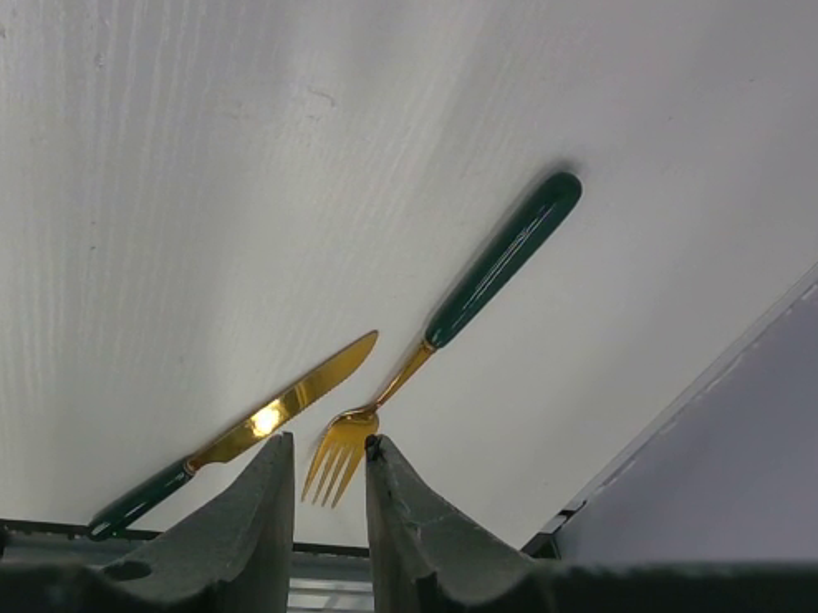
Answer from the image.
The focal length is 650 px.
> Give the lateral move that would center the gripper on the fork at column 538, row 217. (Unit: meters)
It's 0.070 m right.
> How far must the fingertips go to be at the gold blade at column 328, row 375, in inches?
5.0 in, roughly.
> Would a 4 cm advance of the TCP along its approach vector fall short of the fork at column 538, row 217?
Yes.
